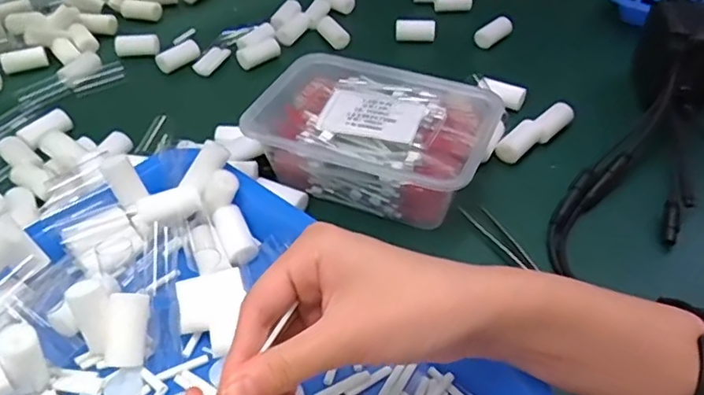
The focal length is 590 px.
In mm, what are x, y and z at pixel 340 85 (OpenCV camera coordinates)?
(-9, -89, 463)

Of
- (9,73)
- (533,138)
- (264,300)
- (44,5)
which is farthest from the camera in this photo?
(44,5)

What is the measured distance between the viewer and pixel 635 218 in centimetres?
42.7

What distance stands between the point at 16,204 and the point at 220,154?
0.548 ft

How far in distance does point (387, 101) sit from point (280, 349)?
247 mm

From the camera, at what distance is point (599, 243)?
17.51 inches

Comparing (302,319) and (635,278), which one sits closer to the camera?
(302,319)

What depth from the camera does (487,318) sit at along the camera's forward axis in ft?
0.822

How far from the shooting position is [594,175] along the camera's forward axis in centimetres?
44.2

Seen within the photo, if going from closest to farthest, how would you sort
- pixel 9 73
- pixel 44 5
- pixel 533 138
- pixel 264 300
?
pixel 264 300
pixel 533 138
pixel 9 73
pixel 44 5

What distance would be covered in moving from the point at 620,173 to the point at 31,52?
0.563m

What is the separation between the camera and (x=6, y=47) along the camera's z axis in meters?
0.615

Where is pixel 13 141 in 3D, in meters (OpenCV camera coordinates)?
(-0.282, -0.047, 0.489)

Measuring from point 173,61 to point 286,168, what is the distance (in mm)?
222

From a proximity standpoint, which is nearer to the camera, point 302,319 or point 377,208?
point 302,319

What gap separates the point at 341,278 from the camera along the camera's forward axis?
252 millimetres

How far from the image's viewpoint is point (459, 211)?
0.435m

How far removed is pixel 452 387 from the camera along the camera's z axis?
12.95 inches

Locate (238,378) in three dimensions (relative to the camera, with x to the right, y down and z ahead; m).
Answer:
(-0.045, 0.072, 0.233)

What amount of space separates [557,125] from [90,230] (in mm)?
377

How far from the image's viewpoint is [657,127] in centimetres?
47.1

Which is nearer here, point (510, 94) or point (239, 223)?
point (239, 223)

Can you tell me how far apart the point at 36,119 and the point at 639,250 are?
0.501 m
